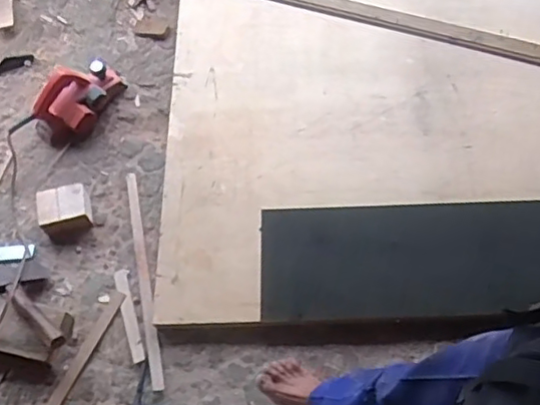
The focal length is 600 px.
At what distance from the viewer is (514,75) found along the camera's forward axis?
5.071ft

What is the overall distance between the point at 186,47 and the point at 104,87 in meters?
0.246

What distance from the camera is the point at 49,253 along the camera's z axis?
1.499 meters

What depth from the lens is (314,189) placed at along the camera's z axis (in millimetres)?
1461

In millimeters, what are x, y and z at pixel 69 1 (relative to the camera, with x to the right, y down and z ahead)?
(-597, -601, 1803)

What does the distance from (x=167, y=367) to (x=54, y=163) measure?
623mm

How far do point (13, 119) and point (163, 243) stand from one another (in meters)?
0.566

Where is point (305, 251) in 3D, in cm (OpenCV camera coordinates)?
(8.4, 11.5, 140.4)

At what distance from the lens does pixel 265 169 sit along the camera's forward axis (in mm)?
1489

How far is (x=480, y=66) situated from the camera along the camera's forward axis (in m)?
1.556

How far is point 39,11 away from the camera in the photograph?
179.4 cm

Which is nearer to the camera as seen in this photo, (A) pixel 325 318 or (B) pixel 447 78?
(A) pixel 325 318

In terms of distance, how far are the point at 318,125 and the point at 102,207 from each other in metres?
0.590

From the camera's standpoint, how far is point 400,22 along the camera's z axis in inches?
64.70

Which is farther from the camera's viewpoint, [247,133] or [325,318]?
[247,133]

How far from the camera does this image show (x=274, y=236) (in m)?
1.420

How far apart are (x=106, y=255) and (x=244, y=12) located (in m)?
0.754

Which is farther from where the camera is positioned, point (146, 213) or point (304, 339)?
point (146, 213)

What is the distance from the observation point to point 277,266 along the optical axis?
4.557ft

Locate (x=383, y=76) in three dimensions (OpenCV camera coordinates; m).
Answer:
(0.301, -0.333, 1.563)

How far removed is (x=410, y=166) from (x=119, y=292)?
0.771 meters
